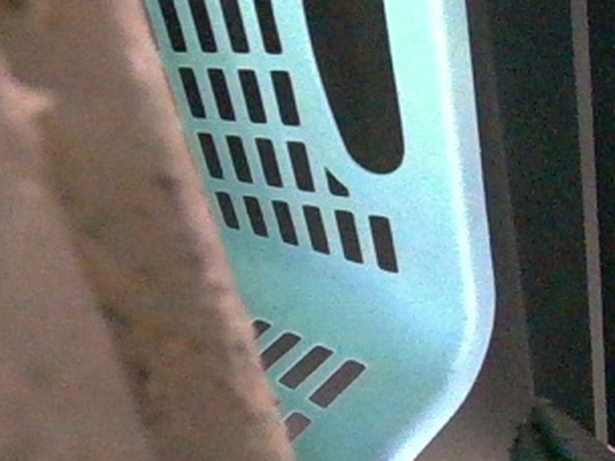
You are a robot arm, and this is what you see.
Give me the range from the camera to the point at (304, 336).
About 35 centimetres.
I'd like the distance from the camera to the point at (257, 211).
About 34 centimetres.
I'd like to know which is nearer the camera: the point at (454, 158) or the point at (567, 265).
The point at (454, 158).
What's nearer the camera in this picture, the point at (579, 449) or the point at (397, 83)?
The point at (579, 449).
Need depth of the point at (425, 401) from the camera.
About 30 centimetres.
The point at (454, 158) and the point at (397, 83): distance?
About 3 centimetres.
